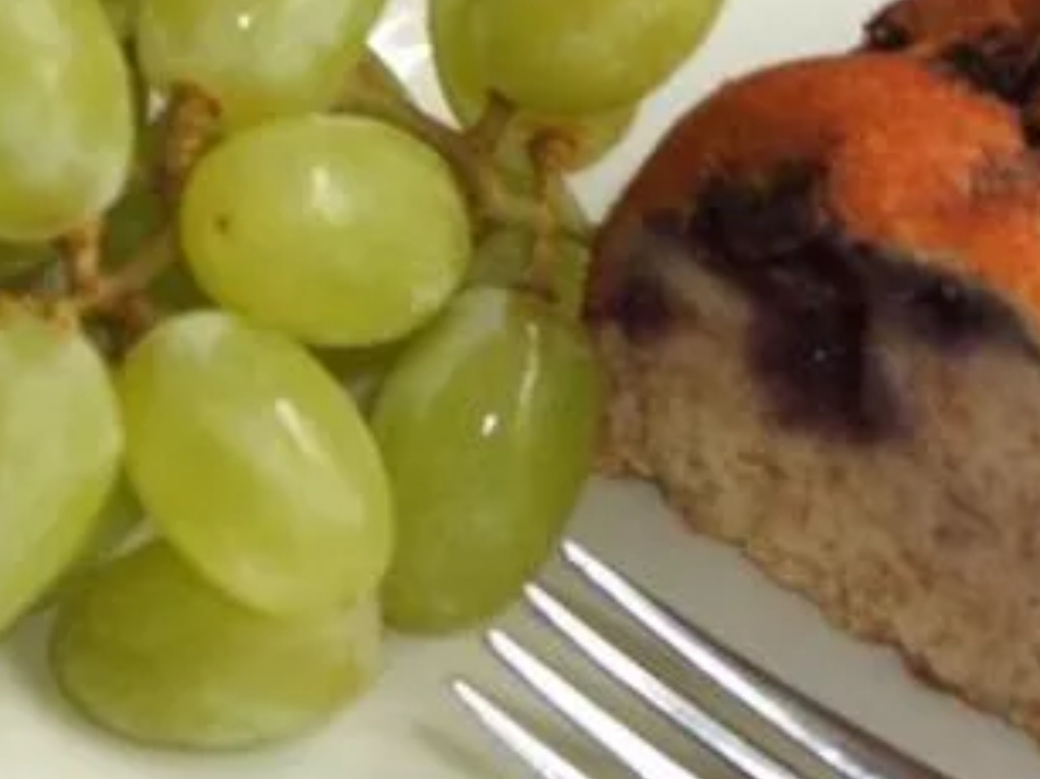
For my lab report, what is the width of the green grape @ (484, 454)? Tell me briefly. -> Around 1.7 centimeters across.
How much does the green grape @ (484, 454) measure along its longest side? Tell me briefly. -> Approximately 2.6 centimeters.
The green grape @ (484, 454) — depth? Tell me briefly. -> Approximately 32.6 centimeters.
